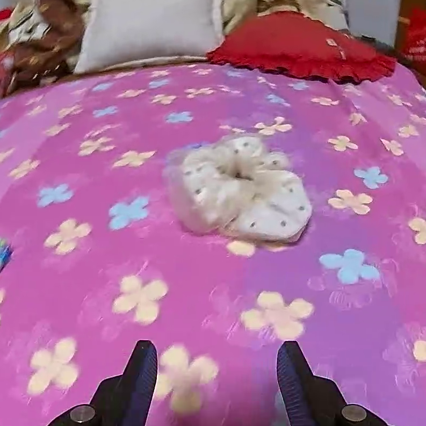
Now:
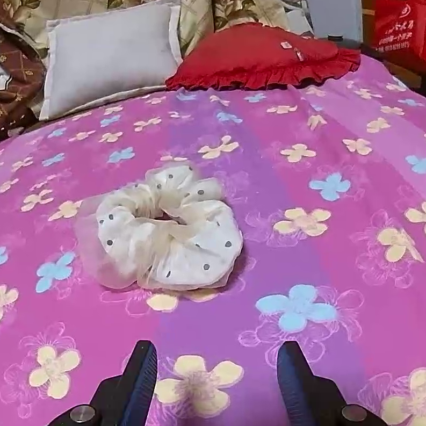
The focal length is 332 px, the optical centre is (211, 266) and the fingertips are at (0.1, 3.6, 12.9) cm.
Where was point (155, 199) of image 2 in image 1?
[234, 162]
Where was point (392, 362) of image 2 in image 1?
[419, 317]
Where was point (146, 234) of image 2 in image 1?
[235, 189]
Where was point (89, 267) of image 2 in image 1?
[179, 210]
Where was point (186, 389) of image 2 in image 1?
[268, 317]
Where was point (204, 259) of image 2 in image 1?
[281, 217]
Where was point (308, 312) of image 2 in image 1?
[359, 271]
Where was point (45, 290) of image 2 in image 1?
[122, 227]
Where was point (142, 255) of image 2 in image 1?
[228, 206]
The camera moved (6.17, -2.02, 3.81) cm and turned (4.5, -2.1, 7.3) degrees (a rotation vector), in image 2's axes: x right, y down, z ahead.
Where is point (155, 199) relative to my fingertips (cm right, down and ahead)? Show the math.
Match in image 1: (234, 162)
Lens distortion: small
With the camera's turn undone = (234, 162) rotated by (-4.5, 2.1, -7.3) degrees = (234, 187)
Shift in x = 234 - 155 = 79 px
Pixels from centre = 234 - 211 = 23 px
Depth = (focal length * move right - pixels from centre * move ahead) / shift = (332 * 6.17 - 23 * 3.81) / 79 = (2048.44 - 87.63) / 79 = 1960.81 / 79 = 24.8 cm
Right of the camera ≈ -4.3 cm
Down from the camera ≈ -5.1 cm
From the fingertips = (right, down, depth) - fingertips = (-4.3, -5.1, 24.8) - (0.1, 3.6, 12.9) = (-4.4, -8.7, 11.9) cm
Between the fingers? no
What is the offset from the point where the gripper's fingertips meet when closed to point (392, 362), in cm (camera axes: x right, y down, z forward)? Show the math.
Match in image 1: (419, 317)
Lens distortion: too large to triangulate
Depth ≈ 15.2 cm
Right of the camera ≈ 9.6 cm
Down from the camera ≈ 5.1 cm
From the fingertips = (right, down, depth) - fingertips = (9.6, 5.1, 15.2) - (0.1, 3.6, 12.9) = (9.5, 1.5, 2.3) cm
Between the fingers? no
